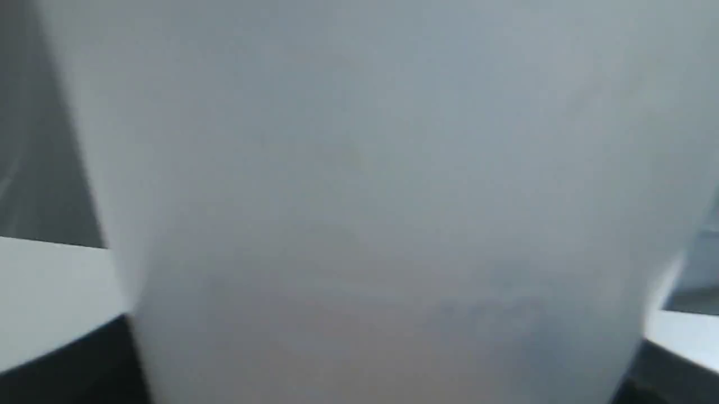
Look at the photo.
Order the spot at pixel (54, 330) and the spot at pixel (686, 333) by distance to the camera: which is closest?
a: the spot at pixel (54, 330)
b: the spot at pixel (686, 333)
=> a
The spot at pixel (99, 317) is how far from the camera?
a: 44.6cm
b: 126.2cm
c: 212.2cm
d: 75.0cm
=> a
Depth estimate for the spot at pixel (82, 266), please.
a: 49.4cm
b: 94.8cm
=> a
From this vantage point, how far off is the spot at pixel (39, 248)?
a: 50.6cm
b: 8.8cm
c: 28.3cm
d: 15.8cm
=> a
